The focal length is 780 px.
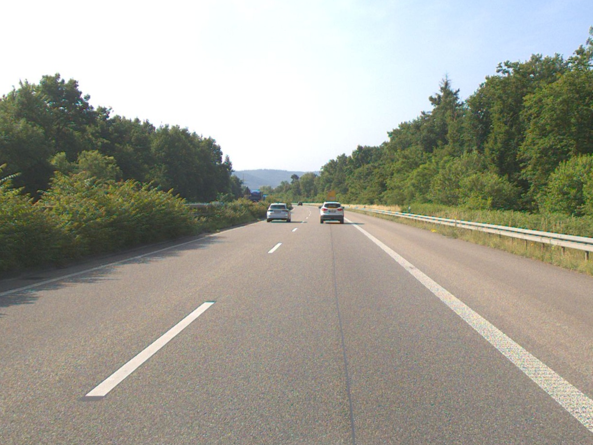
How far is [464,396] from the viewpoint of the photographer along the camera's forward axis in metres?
6.29

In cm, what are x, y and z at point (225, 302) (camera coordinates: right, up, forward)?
(-108, -118, 1218)

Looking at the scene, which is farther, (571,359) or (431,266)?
(431,266)

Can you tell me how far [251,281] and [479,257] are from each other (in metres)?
9.59

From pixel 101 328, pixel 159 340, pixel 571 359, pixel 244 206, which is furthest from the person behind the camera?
pixel 244 206

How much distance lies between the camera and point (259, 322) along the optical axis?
10.2m

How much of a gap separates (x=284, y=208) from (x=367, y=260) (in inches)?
1529

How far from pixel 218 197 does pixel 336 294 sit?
40407 mm

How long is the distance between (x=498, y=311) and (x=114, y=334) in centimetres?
539

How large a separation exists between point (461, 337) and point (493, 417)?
3.34 m

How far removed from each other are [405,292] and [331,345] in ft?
17.1

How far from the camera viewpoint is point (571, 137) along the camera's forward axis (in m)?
65.6

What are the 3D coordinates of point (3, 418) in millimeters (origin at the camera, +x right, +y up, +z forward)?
(-2075, -1323, 5744)

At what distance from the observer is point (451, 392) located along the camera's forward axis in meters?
6.36

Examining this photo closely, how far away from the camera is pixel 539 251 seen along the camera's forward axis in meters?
22.1

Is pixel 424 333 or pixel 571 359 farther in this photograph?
pixel 424 333

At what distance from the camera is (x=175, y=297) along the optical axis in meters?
12.9

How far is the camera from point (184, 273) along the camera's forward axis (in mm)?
17347

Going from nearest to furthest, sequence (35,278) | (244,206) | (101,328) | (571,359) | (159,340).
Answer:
1. (571,359)
2. (159,340)
3. (101,328)
4. (35,278)
5. (244,206)

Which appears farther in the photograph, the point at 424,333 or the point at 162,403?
the point at 424,333

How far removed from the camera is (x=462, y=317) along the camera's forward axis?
10.6 metres

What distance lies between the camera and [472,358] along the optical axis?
7771 mm

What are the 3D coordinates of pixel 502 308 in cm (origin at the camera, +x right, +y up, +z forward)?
(307, -123, 1144)
